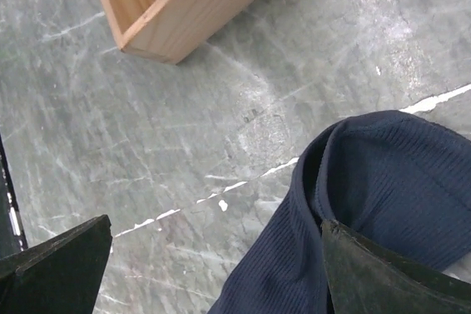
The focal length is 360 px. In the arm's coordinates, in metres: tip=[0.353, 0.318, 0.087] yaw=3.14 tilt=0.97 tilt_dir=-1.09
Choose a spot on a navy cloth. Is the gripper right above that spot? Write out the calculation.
Navy cloth: at (393, 175)
Going straight down, the gripper lands at: (273, 211)
Offset right in the picture ≈ 0.058 m
Offset up in the picture ≈ 0.020 m
Picture right, in the arm's axes = (cos(yaw), sin(yaw)) = (cos(3.14), sin(3.14)) = (-1.000, 0.002)
Picture up, in the arm's axes = (-sin(yaw), cos(yaw)) = (-0.002, -1.000)
Move = offset right × picture right + offset up × picture up = 0.058 × (-1.000, 0.002) + 0.020 × (-0.002, -1.000) = (-0.058, -0.020) m
Target = tip + move = (0.353, 0.318) + (-0.058, -0.020) = (0.295, 0.298) m
Length of the move = √((-0.058)² + (-0.020)²) = 0.061 m
Lined up (within 0.02 m)? 0.061 ≥ 0.02, so no
